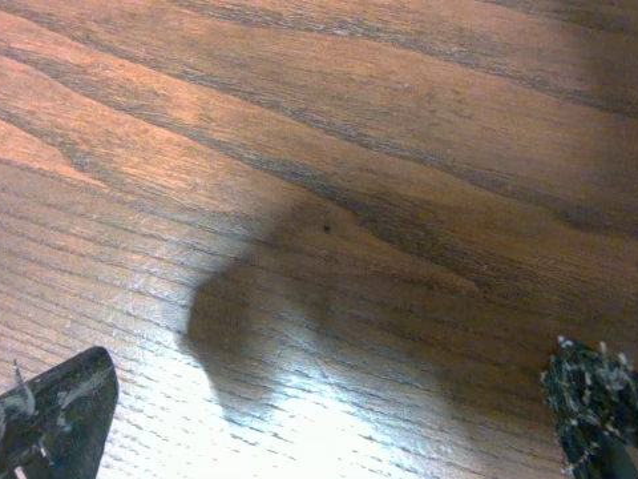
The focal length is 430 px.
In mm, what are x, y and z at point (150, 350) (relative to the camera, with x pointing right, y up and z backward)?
(-46, -31, -119)

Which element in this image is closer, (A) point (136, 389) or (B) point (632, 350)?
(B) point (632, 350)

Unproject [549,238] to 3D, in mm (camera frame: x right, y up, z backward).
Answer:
(52, 0, -96)

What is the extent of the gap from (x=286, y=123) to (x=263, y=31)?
25 millimetres

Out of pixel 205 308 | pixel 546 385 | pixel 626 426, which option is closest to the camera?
pixel 626 426

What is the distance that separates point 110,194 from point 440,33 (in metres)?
0.096

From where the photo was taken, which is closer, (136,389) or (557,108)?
(557,108)

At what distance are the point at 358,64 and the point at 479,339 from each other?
72 millimetres

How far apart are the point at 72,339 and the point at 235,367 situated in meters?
0.051

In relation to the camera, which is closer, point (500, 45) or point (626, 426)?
point (626, 426)

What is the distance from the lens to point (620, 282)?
0.307 feet

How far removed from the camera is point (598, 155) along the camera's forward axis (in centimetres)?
9.4

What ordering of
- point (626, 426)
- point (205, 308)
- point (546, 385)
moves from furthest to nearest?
point (205, 308) > point (546, 385) > point (626, 426)

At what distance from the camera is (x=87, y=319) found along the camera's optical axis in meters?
0.123

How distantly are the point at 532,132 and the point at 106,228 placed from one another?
11.2 centimetres

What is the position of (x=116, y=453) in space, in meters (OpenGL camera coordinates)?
(-0.057, -0.060, -0.122)

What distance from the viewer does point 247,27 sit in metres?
0.111

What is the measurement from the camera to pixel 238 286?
0.113 m

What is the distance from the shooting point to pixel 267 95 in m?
0.110

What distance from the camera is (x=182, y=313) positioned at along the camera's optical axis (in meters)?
0.117

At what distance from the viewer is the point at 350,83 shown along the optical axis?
0.105 metres

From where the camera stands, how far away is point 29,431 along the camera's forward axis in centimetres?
6.8

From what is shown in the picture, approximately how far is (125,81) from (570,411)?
13.3cm
